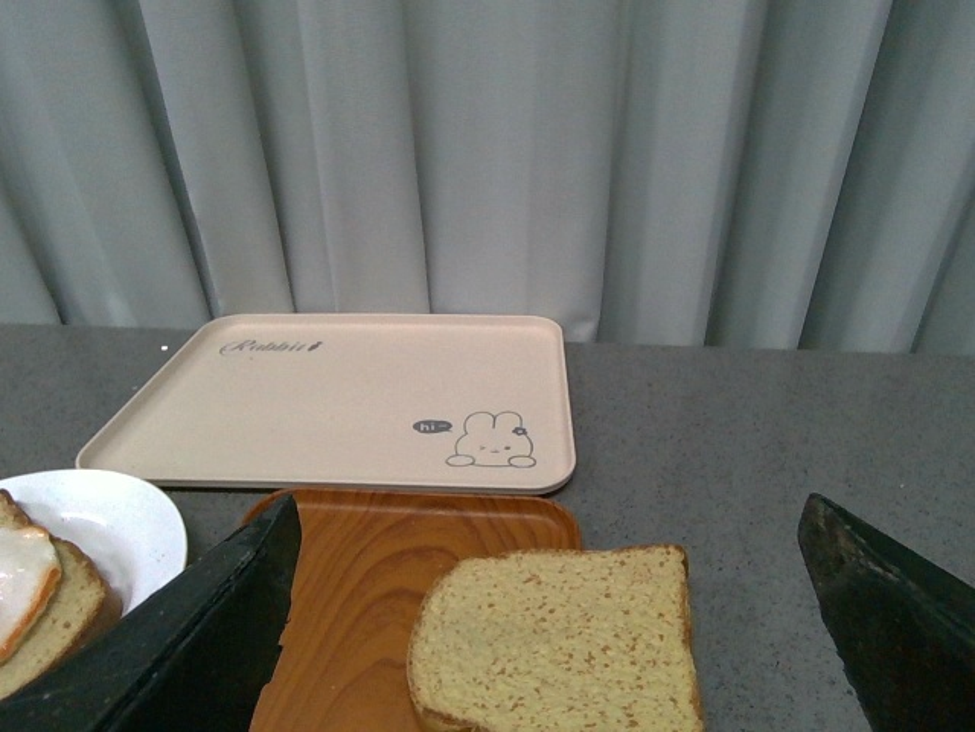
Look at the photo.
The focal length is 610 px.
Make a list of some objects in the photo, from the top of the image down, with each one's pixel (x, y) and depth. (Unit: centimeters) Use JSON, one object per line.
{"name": "light pink tray", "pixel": [396, 401], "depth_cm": 52.9}
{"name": "white plate", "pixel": [133, 532], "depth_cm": 37.6}
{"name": "brown wooden tray", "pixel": [367, 561], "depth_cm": 37.9}
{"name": "fried egg", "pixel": [29, 565], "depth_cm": 33.5}
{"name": "bread slice", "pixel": [81, 607], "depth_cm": 32.2}
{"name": "bread slice", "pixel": [549, 641], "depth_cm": 29.6}

